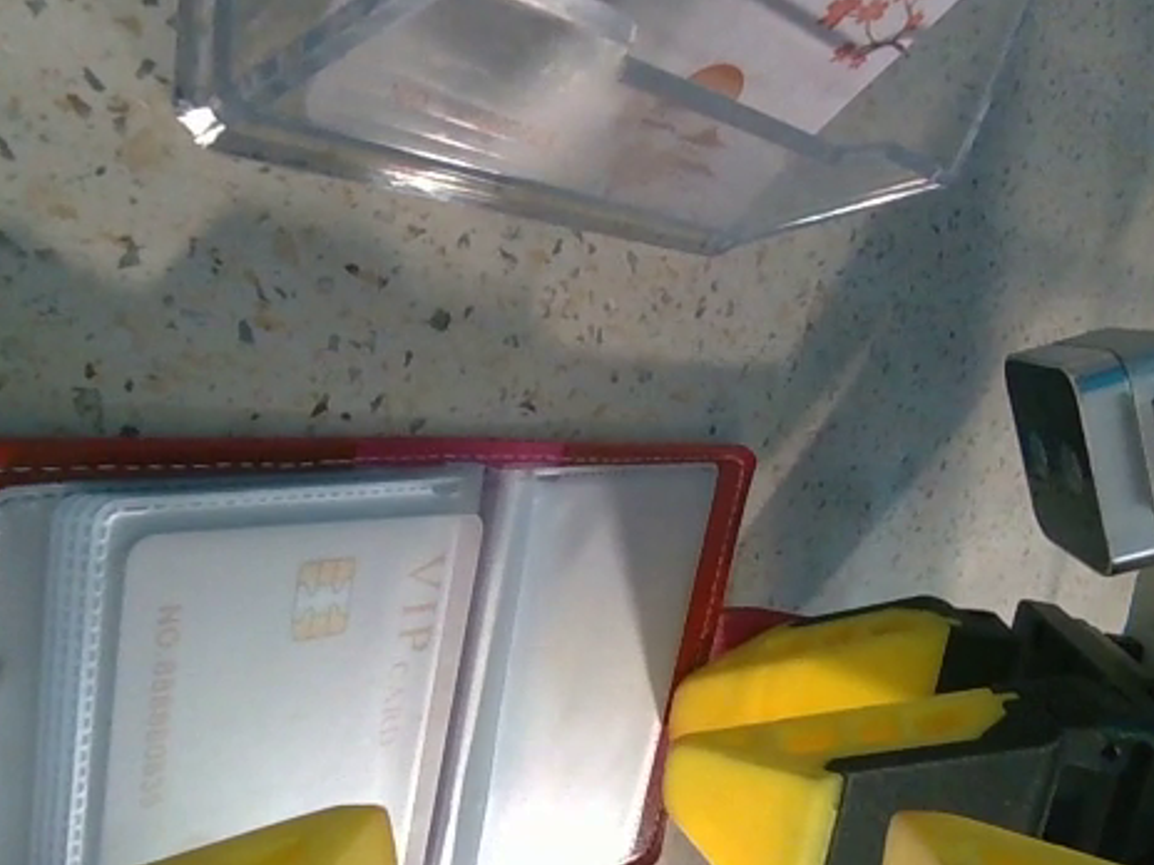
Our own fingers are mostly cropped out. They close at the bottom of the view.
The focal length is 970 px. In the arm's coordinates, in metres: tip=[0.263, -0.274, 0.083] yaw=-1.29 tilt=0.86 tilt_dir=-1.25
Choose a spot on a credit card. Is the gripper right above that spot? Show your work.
Credit card: at (289, 657)
Spot straight below the gripper: (301, 638)
Gap right in the picture: about -0.003 m
Gap up in the picture: about -0.002 m
Picture right, in the arm's axes = (cos(yaw), sin(yaw)) = (cos(-1.29), sin(-1.29)) = (0.277, -0.961)
Picture up, in the arm's axes = (-sin(yaw), cos(yaw)) = (0.961, 0.277)
Move = gap right * picture right + gap up * picture up = -0.003 * (0.277, -0.961) + (-0.002) * (0.961, 0.277) = (-0.003, 0.002) m
Target = tip + move = (0.263, -0.274) + (-0.003, 0.002) = (0.260, -0.272) m
Length of the move = sqrt((-0.003)^2 + 0.002^2) = 0.004 m
Lined up (within 0.02 m)? 0.004 < 0.02, so yes
